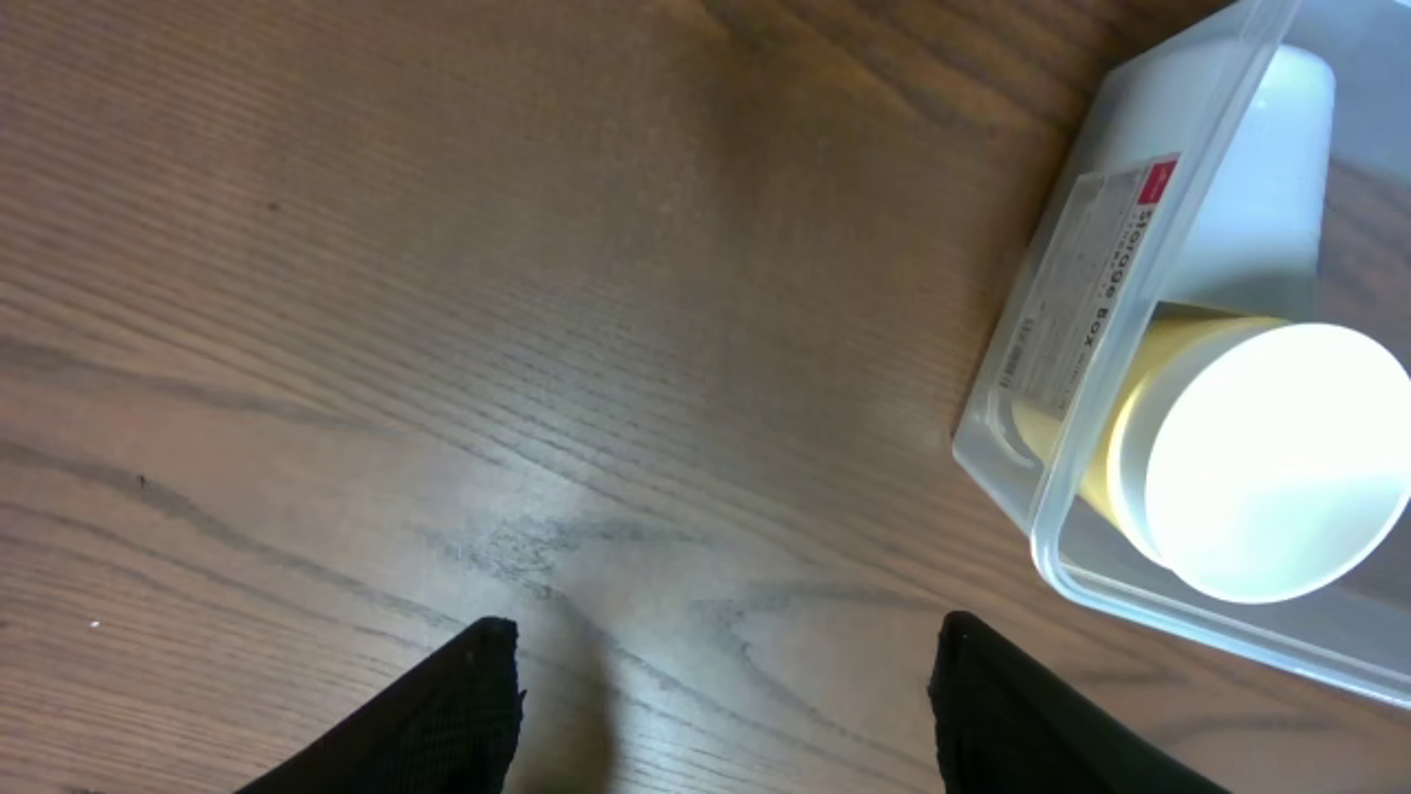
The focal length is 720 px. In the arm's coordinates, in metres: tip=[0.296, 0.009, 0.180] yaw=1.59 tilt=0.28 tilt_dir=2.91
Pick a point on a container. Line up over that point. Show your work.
Container: pixel (1231, 197)
Spot straight below the gripper: (674, 392)
Gap right in the image ≈ 0.160 m
Gap up in the image ≈ 0.071 m
Image right, in the arm's axes = (cos(yaw), sin(yaw)) = (cos(1.59), sin(1.59)) = (-0.019, 1.000)
Image up, in the arm's axes = (-sin(yaw), cos(yaw)) = (-1.000, -0.019)
Move = gap right × image right + gap up × image up = 0.160 × (-0.019, 1.000) + 0.071 × (-1.000, -0.019) = (-0.074, 0.159) m
Goal = tip + move = (0.296, 0.009) + (-0.074, 0.159) = (0.222, 0.168) m
Distance to move = √((-0.074)² + 0.159²) = 0.175 m
Lined up before the move (within 0.02 m)? 0.175 ≥ 0.02, so no
